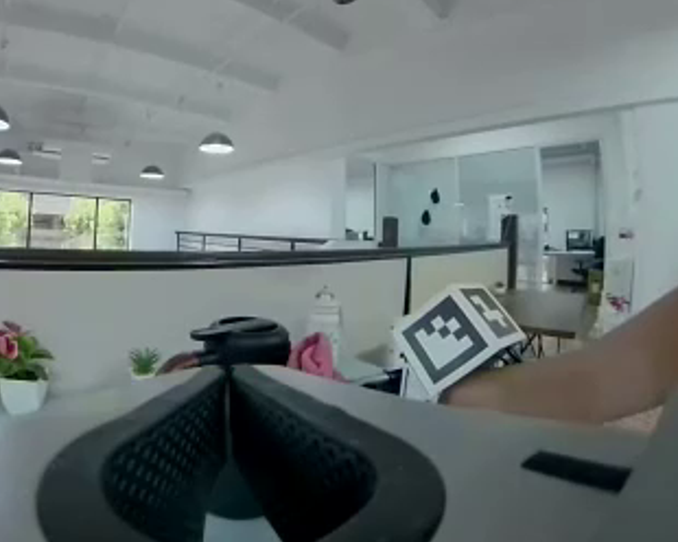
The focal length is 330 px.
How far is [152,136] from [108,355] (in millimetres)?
5777

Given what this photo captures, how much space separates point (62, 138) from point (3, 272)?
18.834 feet

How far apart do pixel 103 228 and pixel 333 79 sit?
435.4 centimetres

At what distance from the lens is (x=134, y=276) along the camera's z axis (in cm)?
55.2

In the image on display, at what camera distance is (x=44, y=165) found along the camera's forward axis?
386.9cm

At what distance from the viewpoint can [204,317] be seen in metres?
0.69

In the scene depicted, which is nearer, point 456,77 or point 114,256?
point 114,256

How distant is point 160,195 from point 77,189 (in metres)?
1.43

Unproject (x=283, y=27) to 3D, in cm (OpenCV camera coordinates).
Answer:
(-50.5, -300.7, 341.6)

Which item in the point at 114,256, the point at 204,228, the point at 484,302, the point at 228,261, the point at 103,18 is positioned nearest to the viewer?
the point at 484,302

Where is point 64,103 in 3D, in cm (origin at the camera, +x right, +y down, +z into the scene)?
(-433.4, -267.5, 364.1)

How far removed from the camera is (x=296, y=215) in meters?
5.08

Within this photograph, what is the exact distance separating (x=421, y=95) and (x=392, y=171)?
206.1 centimetres

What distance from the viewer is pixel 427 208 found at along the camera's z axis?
5508 mm

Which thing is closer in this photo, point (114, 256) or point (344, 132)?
point (114, 256)

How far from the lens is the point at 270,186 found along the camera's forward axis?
525.5 centimetres

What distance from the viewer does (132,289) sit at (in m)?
0.55

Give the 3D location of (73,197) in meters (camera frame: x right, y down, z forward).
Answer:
(-4.174, -1.060, 4.032)

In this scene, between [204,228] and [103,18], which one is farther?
[204,228]

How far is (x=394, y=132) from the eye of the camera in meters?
3.98

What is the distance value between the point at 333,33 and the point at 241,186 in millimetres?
2902

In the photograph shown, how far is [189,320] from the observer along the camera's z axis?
2.165 ft

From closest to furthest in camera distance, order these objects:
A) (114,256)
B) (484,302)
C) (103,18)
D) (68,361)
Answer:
(484,302)
(68,361)
(114,256)
(103,18)
